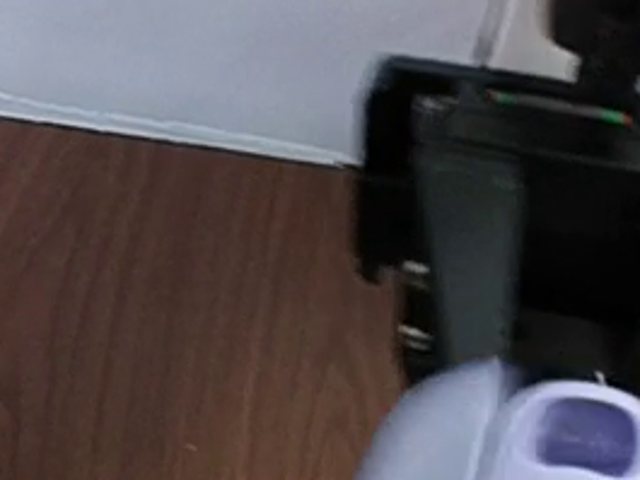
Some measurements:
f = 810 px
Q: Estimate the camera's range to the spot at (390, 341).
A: 20.1 inches
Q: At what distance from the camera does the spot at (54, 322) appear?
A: 18.5 inches
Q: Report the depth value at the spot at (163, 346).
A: 18.6 inches
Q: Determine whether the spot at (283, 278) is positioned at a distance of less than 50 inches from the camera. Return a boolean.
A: true
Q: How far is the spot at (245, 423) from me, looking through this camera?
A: 17.6 inches
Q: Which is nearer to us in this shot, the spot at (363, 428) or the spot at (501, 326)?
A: the spot at (501, 326)
